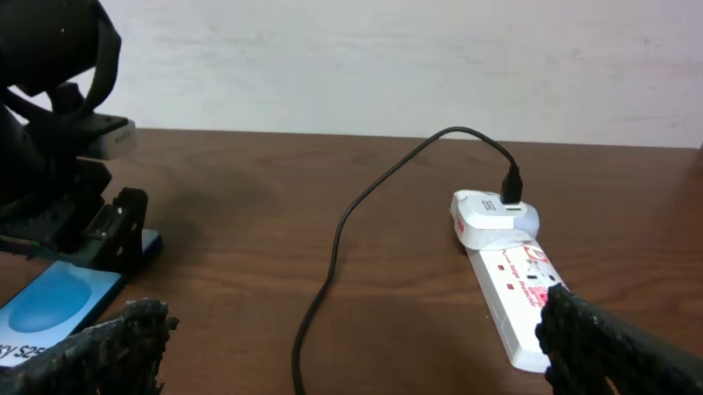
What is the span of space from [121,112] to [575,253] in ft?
2.20

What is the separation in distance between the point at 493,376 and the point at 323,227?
0.21 metres

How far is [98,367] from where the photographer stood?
0.229 feet

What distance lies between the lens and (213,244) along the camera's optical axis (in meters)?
0.37

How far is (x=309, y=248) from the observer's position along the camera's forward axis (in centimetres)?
37.4

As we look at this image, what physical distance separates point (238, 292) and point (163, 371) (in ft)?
0.27

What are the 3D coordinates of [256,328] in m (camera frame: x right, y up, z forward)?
(-0.074, -0.101, 0.290)

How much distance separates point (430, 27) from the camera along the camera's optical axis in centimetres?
53.0

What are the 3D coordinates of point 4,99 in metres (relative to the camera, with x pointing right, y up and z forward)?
(-0.199, 0.056, 0.209)

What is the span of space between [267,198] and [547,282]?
0.30m

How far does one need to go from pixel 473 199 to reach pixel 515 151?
0.26 meters

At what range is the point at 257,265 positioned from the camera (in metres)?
0.35

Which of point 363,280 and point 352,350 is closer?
point 352,350

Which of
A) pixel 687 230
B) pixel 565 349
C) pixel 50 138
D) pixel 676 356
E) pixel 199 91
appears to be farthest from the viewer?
pixel 199 91

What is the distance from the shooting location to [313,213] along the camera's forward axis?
1.397 ft

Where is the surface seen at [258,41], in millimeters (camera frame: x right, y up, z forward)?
(-136, 228, 542)

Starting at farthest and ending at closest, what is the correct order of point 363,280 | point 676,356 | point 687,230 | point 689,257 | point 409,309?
point 687,230 → point 689,257 → point 363,280 → point 409,309 → point 676,356

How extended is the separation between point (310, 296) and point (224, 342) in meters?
0.08

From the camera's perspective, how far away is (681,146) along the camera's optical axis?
62.1cm

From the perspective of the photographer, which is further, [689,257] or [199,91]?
[199,91]

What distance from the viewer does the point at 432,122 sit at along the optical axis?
60.5 centimetres

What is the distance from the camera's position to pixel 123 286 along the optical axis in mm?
319

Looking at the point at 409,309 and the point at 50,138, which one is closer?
the point at 50,138
